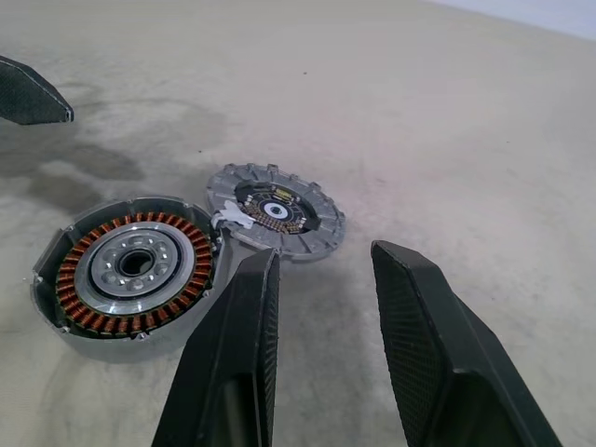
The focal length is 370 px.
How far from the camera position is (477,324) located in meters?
0.065

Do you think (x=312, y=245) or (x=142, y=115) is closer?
(x=312, y=245)

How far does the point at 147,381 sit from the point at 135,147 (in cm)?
17.4

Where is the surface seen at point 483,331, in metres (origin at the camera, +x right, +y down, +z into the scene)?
(0.033, 0.019, 0.064)

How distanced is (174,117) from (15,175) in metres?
0.116

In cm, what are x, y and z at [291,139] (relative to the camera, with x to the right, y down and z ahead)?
(-0.3, -6.7, 28.9)

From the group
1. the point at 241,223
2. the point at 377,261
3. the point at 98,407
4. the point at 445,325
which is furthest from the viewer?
the point at 241,223

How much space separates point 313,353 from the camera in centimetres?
16.6

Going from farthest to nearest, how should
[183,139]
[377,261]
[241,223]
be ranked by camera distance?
[183,139], [241,223], [377,261]

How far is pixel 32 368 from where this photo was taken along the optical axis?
14.3cm

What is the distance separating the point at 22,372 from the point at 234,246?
100 millimetres

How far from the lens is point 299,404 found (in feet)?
0.489

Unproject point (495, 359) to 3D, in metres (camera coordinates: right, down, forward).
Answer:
(0.034, 0.023, 0.061)

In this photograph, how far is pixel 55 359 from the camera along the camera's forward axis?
146 mm

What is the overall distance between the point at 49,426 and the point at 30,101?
0.491 ft

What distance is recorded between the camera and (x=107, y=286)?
14.8cm

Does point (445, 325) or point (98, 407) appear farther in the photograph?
point (98, 407)

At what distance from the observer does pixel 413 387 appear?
72 millimetres

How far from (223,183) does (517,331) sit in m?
0.177

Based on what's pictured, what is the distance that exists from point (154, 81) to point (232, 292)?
309 millimetres

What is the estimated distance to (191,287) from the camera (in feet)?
0.505

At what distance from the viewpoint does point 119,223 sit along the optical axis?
6.87 inches

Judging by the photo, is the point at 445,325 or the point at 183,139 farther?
the point at 183,139
